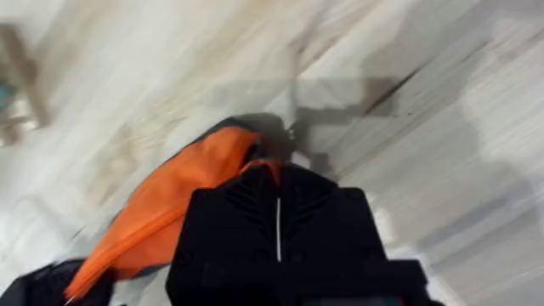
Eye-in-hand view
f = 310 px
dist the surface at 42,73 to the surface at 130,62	12.8 cm
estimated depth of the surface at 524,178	22.4 cm
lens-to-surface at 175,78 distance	30.1 cm
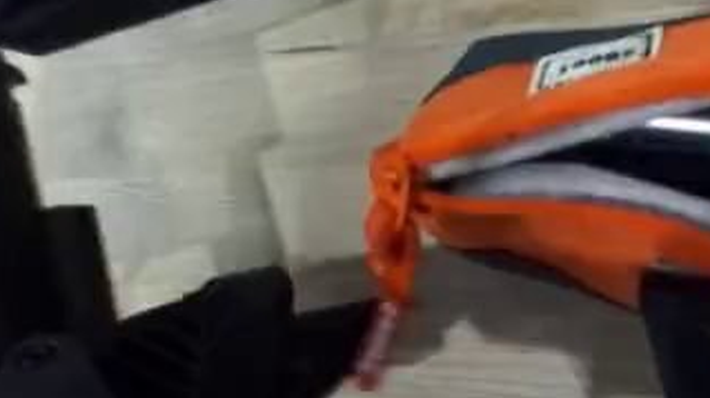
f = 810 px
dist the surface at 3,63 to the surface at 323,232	12.3 cm
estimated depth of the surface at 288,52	31.9 cm
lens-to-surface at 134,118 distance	35.9 cm
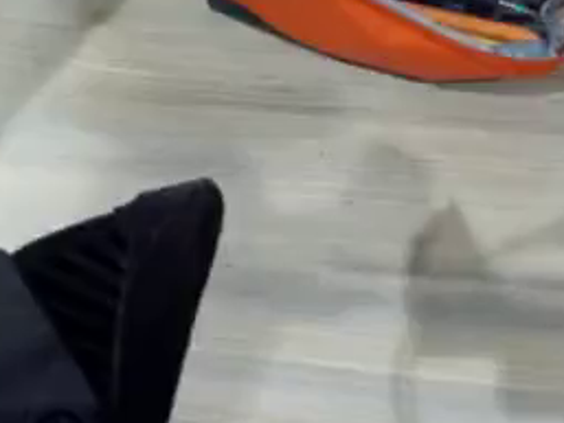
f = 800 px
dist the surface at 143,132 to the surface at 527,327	25.8 cm
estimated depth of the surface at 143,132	50.9 cm
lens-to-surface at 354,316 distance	47.1 cm
